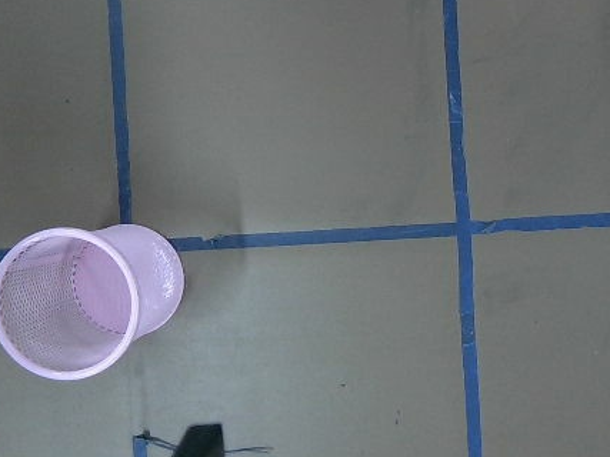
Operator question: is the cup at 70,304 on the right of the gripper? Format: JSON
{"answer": false}

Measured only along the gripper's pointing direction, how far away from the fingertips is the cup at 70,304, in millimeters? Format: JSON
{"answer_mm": 307}

